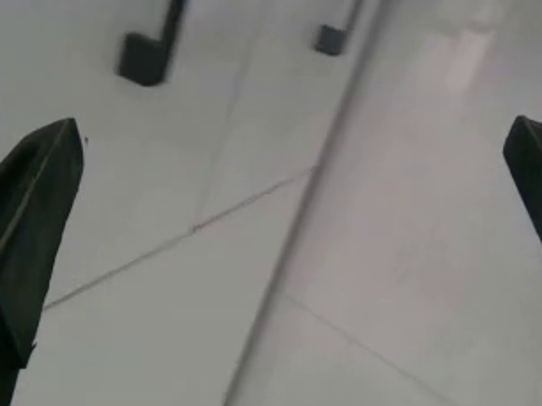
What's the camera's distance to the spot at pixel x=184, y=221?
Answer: 388 millimetres
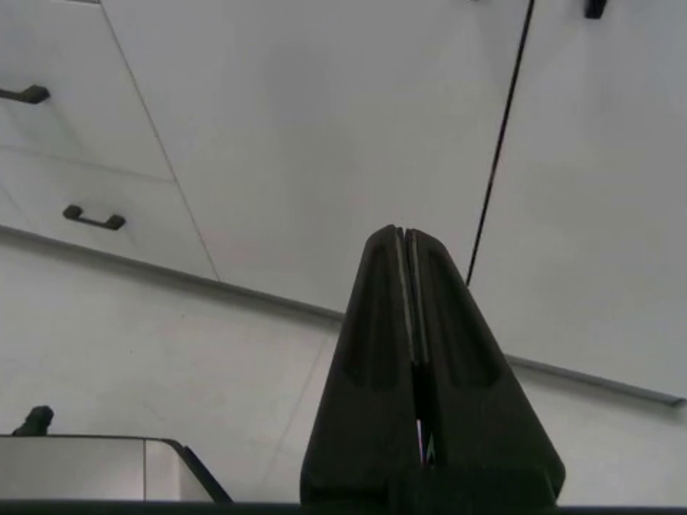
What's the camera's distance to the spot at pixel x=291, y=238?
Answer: 642 millimetres
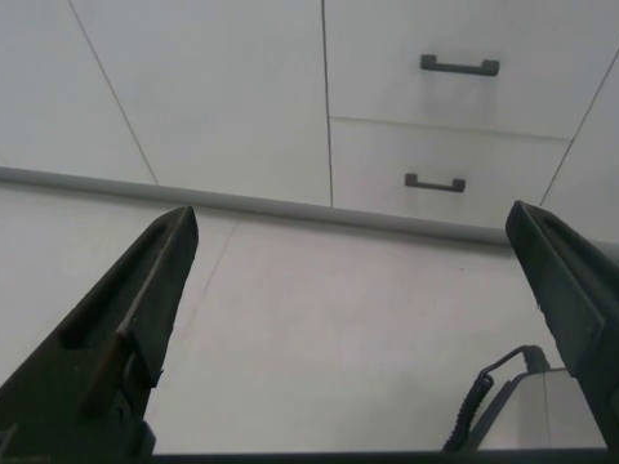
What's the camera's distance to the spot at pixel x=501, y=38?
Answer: 542 millimetres
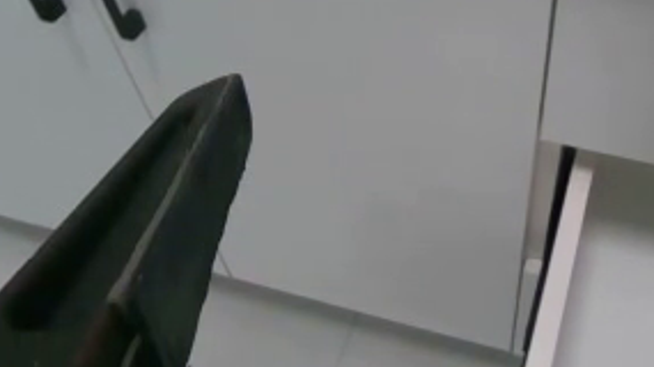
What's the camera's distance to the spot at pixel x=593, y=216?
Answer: 755 millimetres
